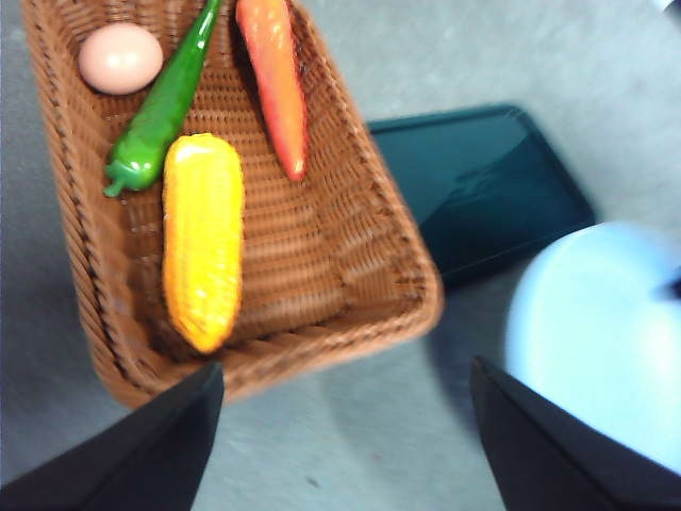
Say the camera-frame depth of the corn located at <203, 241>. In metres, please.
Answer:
about 0.27 m
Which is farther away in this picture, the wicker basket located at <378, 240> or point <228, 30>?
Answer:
point <228, 30>
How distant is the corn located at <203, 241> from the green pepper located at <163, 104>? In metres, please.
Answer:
about 0.12 m
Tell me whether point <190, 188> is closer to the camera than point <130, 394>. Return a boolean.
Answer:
false
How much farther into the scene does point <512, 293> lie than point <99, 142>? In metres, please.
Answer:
about 0.10 m
